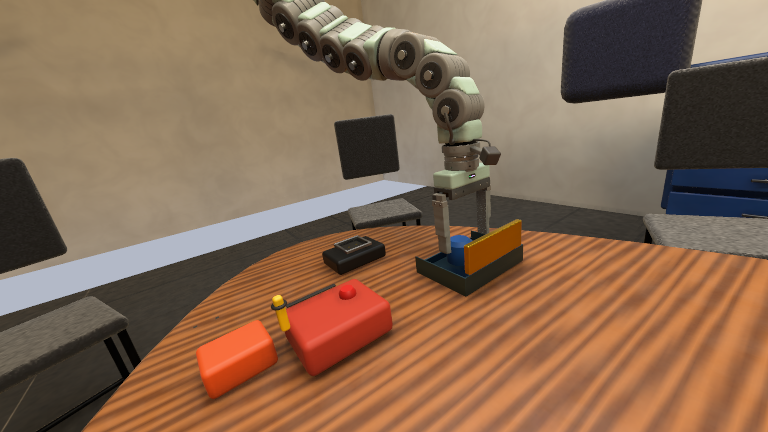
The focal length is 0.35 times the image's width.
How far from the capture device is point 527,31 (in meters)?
2.94

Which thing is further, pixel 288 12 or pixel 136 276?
pixel 136 276

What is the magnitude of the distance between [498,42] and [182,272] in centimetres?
402.8

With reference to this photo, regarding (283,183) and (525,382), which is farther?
(283,183)

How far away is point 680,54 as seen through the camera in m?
1.36

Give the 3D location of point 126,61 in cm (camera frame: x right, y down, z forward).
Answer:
(-301.3, -180.8, 338.2)

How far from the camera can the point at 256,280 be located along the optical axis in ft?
2.19

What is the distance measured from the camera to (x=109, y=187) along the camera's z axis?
349.3 centimetres

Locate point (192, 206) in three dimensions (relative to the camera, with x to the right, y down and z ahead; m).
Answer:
(-2.661, -0.132, 4.016)

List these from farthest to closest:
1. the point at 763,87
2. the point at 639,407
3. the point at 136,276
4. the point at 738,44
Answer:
1. the point at 136,276
2. the point at 738,44
3. the point at 763,87
4. the point at 639,407

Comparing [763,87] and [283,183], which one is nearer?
[763,87]

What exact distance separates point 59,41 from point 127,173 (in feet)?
4.74

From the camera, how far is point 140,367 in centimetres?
44.2

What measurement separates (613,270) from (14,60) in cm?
506.9

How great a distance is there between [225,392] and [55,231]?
1.46 metres

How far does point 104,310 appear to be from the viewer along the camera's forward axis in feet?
3.88

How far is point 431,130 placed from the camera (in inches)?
172.64

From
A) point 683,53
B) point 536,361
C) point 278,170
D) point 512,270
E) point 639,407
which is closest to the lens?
point 639,407

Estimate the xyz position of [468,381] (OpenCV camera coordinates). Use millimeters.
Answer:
(102, 199, 348)

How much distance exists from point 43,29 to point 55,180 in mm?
1557

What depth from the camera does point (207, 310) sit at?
57.1 centimetres

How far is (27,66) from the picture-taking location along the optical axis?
2.97 m

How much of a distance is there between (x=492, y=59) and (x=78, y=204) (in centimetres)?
508.2
